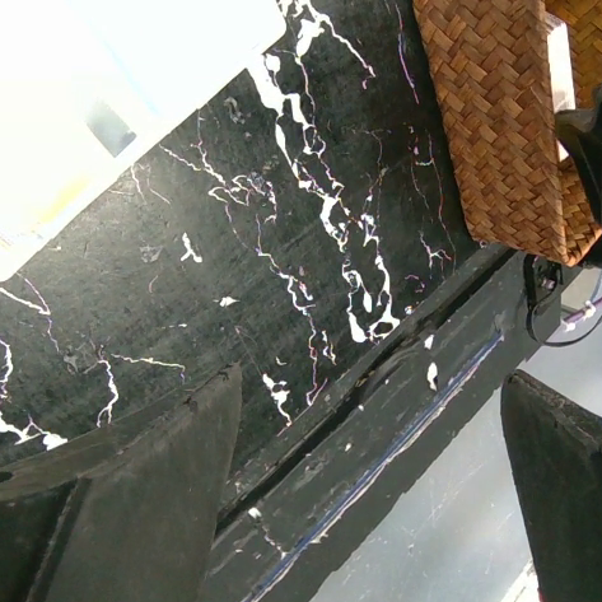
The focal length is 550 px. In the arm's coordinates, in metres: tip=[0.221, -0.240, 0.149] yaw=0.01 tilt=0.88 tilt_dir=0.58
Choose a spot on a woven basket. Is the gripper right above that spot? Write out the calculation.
Woven basket: pixel (486, 43)
Going straight down, the gripper lands at: (145, 254)
Offset right in the picture ≈ 0.169 m
Offset up in the picture ≈ 0.081 m
Picture right, in the arm's axes = (cos(yaw), sin(yaw)) = (cos(0.01), sin(0.01)) = (1.000, 0.010)
Picture up, in the arm's axes = (-sin(yaw), cos(yaw)) = (-0.010, 1.000)
Move = offset right × picture right + offset up × picture up = 0.169 × (1.000, 0.010) + 0.081 × (-0.010, 1.000) = (0.168, 0.083) m
Goal = tip + move = (0.221, -0.240) + (0.168, 0.083) = (0.389, -0.157) m
Length of the move = √(0.168² + 0.083²) = 0.187 m
Lined up (within 0.02 m)? 0.187 ≥ 0.02, so no
